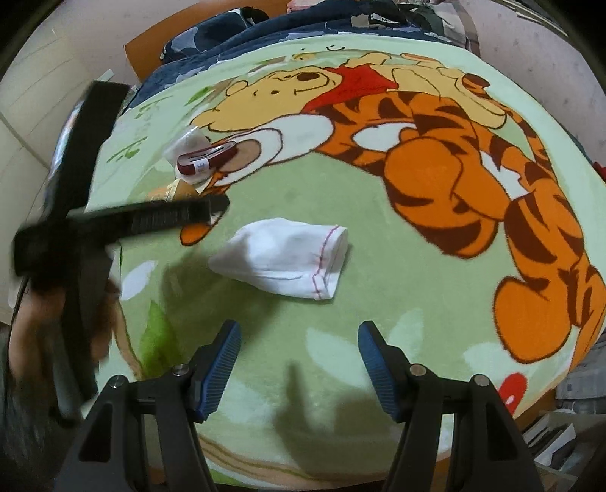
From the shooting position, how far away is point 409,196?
0.244m

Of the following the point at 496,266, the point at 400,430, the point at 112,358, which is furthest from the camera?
the point at 112,358

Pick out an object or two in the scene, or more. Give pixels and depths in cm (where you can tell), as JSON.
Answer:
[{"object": "orange box", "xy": [170, 191], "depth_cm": 27.9}, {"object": "wooden headboard", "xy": [144, 56]}, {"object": "white cloth pouch", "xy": [287, 257], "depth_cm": 20.8}]

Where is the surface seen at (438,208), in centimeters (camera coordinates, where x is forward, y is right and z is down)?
(23.1, 16.2, -6.2)

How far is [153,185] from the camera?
0.369m

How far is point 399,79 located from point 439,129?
212 mm

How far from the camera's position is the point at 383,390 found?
0.259 feet

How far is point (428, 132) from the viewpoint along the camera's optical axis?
28.0 centimetres

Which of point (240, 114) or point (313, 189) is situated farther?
point (240, 114)

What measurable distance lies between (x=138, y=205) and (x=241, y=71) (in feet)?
2.281

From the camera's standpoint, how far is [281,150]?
1.046 feet

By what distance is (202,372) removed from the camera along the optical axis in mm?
78

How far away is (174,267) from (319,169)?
0.753 ft

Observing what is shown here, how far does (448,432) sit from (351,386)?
0.111 metres

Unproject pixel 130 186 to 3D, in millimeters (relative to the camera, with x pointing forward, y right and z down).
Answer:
(394, -368, -165)

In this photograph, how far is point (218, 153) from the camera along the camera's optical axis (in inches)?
12.83

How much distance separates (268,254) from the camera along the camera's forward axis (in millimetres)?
209

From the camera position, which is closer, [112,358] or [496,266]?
[496,266]
